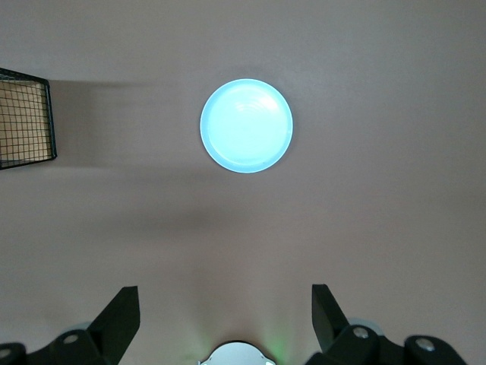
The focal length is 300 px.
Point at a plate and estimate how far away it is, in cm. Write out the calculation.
Position in the image: (247, 125)
Edge pixels: (246, 79), (246, 172)
Apparent size = 172 - 79 = 93 px
Real size ~ 18.5 cm
Distance = focal length * real size / apparent size = 300 * 18.5 / 93 = 59.7 cm
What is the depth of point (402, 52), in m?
0.574
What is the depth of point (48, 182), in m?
0.618
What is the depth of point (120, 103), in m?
0.587
